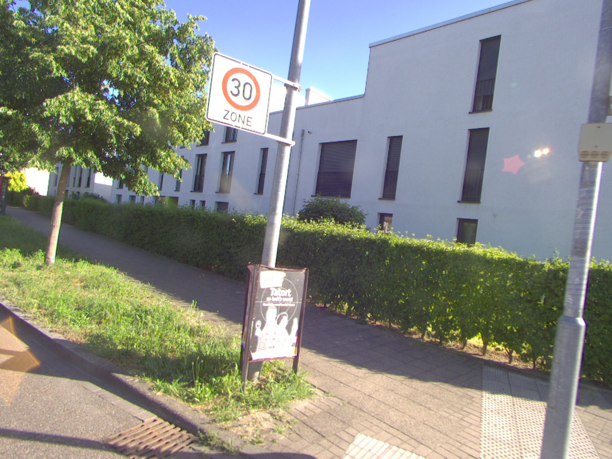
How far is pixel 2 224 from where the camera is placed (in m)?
16.0

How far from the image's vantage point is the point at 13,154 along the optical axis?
49.1 feet

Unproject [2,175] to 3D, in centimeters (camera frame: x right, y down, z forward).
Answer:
(-1798, -302, 2308)

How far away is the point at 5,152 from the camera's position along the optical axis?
14.7 meters

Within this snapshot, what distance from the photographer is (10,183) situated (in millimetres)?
26648

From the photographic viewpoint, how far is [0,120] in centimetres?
1417

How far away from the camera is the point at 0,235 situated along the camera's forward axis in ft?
41.4

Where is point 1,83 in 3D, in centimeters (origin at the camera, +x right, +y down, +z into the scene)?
(-618, -284, 798)

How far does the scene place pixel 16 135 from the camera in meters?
15.0

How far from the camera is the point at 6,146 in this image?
48.3 feet

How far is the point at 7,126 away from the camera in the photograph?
1415 centimetres
